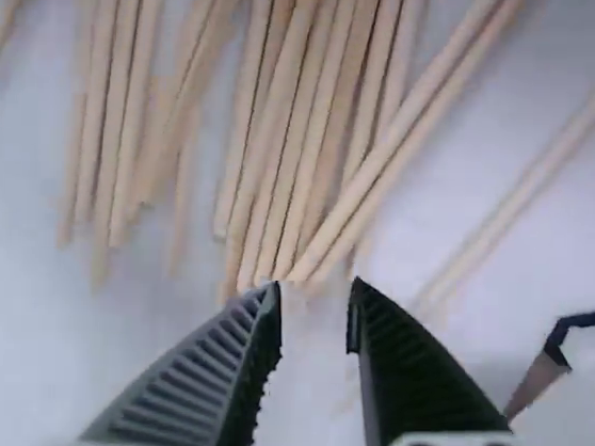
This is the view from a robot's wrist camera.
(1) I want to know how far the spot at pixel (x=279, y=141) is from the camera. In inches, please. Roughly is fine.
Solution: 6 inches
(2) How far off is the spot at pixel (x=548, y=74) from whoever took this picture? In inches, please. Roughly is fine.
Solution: 6 inches
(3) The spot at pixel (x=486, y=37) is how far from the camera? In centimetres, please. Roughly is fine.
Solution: 14 centimetres
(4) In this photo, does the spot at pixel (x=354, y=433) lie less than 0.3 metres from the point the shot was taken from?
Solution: yes
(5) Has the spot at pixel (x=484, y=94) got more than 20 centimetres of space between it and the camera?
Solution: no
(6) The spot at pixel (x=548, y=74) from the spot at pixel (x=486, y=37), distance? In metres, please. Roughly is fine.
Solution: 0.02 metres
